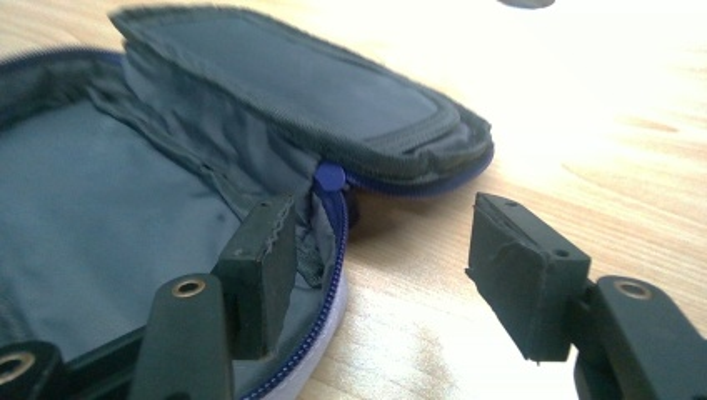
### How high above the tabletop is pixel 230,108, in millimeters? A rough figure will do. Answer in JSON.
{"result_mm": 35}

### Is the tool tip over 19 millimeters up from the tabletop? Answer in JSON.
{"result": true}

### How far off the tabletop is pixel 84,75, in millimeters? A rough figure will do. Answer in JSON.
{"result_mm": 21}

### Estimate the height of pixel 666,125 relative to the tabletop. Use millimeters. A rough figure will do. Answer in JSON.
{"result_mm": 0}

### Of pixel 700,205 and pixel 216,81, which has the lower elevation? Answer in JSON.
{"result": "pixel 700,205"}

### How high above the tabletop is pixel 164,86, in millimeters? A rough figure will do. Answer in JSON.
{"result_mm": 25}

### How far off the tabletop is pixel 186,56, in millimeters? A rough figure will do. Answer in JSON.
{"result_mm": 42}

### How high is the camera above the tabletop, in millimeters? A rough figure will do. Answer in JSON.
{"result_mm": 142}

